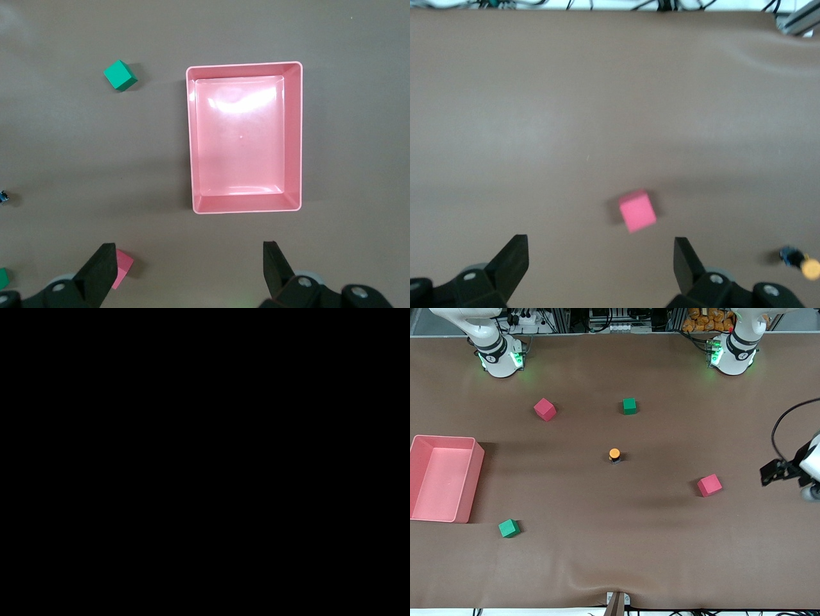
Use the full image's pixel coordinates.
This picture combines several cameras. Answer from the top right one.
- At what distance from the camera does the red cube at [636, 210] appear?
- 50.0 centimeters
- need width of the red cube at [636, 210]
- 6.3 centimeters
